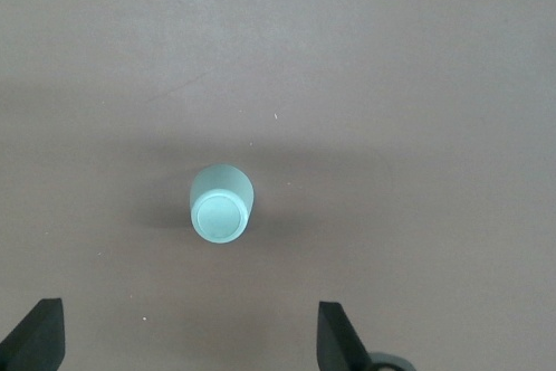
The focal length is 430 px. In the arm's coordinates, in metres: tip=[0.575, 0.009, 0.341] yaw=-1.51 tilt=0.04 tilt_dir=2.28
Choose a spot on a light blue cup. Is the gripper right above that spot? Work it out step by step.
Light blue cup: pixel (222, 191)
Spot straight below the gripper: (220, 166)
Offset right in the image ≈ 0.003 m
Offset up in the image ≈ -0.014 m
Image right, in the arm's axes = (cos(yaw), sin(yaw)) = (cos(-1.51), sin(-1.51)) = (0.061, -0.998)
Image up, in the arm's axes = (-sin(yaw), cos(yaw)) = (0.998, 0.061)
Move = offset right × image right + offset up × image up = 0.003 × (0.061, -0.998) + (-0.014) × (0.998, 0.061) = (-0.014, -0.004) m
New position = tip + move = (0.575, 0.009) + (-0.014, -0.004) = (0.561, 0.005) m
Length of the move = √((-0.014)² + (-0.004)²) = 0.015 m
Lined up (within 0.02 m)? 0.015 < 0.02, so yes
